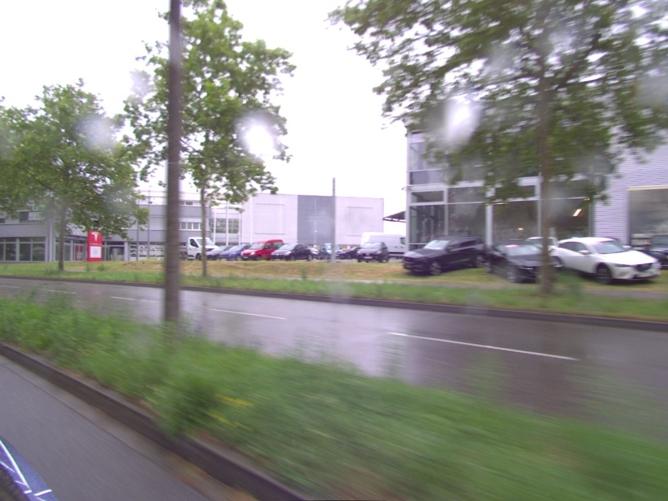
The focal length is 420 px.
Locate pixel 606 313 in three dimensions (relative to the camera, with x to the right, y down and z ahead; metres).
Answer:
(5.50, 1.23, 8.36)

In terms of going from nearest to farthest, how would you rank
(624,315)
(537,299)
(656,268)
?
(624,315) → (537,299) → (656,268)

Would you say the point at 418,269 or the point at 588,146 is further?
the point at 418,269

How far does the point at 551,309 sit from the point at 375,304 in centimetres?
444

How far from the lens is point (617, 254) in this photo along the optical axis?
14.9m

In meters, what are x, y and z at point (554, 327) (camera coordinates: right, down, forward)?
(4.64, 1.57, 8.69)

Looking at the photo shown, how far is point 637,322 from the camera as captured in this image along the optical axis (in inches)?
305

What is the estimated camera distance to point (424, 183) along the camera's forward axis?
2737cm

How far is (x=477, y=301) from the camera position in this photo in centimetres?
1029

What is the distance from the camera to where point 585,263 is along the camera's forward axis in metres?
15.8

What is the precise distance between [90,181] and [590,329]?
2834cm

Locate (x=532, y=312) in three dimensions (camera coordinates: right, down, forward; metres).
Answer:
(4.33, 1.31, 9.00)

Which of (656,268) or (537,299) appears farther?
(656,268)

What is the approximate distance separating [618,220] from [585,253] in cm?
896

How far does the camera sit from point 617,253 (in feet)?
49.4

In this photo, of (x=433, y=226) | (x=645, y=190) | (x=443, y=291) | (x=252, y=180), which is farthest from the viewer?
(x=433, y=226)

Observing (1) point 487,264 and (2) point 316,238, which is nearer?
(1) point 487,264

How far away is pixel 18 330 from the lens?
6855 millimetres

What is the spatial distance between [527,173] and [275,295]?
9.27 meters

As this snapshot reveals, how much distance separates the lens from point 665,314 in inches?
313

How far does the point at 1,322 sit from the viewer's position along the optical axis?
286 inches

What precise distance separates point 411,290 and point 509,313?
421 centimetres

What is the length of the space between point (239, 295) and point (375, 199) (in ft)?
178
